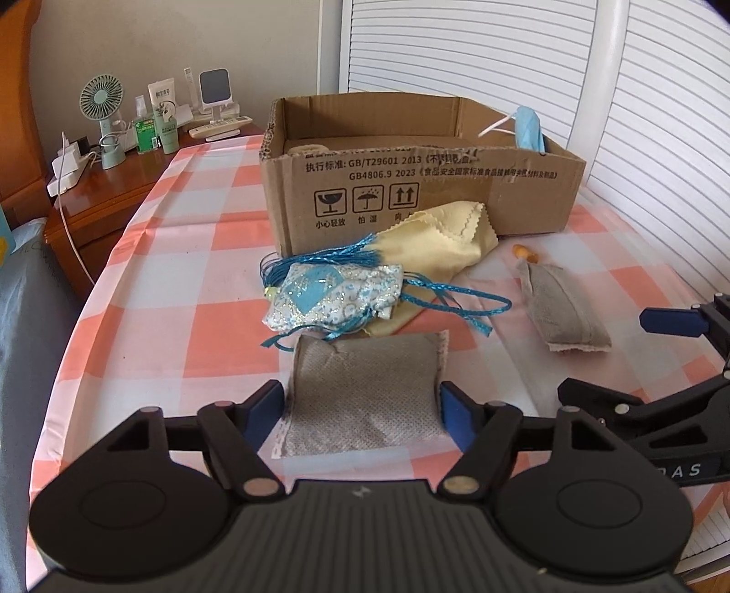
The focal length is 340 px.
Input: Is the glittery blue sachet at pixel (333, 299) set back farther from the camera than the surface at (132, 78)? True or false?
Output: False.
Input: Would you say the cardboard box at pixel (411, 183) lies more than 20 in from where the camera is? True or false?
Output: False.
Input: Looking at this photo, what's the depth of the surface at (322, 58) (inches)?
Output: Roughly 32 in.
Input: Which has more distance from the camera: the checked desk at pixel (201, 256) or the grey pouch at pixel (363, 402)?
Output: The checked desk.
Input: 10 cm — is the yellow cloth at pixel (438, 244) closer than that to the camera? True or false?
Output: False.
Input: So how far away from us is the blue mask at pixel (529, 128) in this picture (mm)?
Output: Roughly 245 mm.
